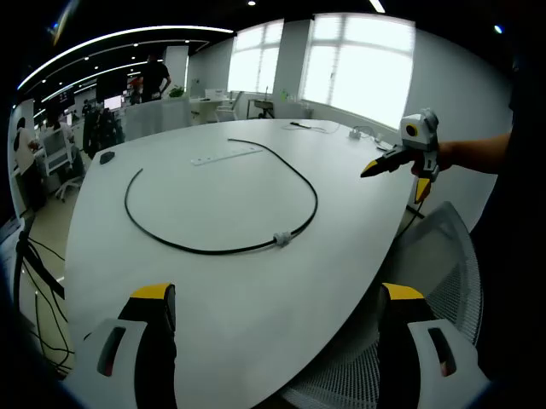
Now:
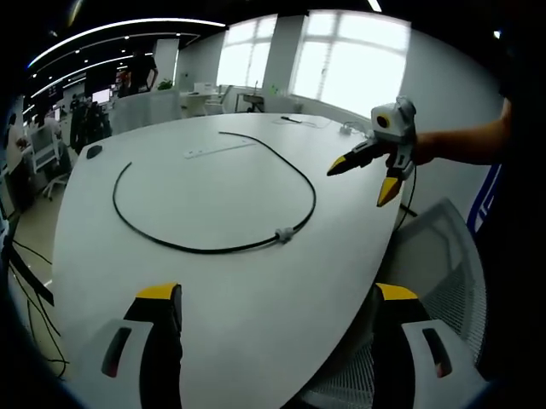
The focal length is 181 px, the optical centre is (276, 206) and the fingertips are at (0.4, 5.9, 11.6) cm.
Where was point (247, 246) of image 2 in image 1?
[248, 248]
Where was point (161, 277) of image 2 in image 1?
[164, 276]
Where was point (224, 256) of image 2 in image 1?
[226, 258]
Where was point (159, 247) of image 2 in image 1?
[166, 248]
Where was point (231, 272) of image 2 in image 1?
[230, 272]
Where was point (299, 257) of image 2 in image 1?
[299, 259]
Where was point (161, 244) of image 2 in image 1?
[169, 246]
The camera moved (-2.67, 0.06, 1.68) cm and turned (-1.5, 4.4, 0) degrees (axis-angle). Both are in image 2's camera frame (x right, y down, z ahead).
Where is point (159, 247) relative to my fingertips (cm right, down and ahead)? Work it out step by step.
Match in image 1: (166, 248)
Lens distortion: too large to triangulate
Estimated depth ≈ 24.1 cm
Right of the camera ≈ -18.8 cm
Down from the camera ≈ 6.5 cm
Offset = (right, down, depth) − fingertips = (-18.8, 6.5, 24.1) − (0.4, 5.9, 11.6) = (-19.2, 0.6, 12.5) cm
Between the fingers? no
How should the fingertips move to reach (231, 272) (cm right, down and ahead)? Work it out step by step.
Match in image 1: (230, 272)
Lens distortion: small
Corrected for the turn = (230, 272) rotated by (1.5, -4.4, 0) degrees = (215, 268)
Parallax in x = 215 − 231 = -16 px
Pixels from centre = 215 − 276 = -61 px
Depth = (focal length × move right − pixels from centre × move ahead) / parallax = (181 × (-2.67) − (-61) × 1.68) / (-16) = (-483.27 − (-102.48)) / (-16) = -380.79 / (-16) = 23.8 cm
Right of the camera ≈ -6.3 cm
Down from the camera ≈ 9.2 cm
Offset = (right, down, depth) − fingertips = (-6.3, 9.2, 23.8) − (0.4, 5.9, 11.6) = (-6.7, 3.3, 12.2) cm
Between the fingers? no
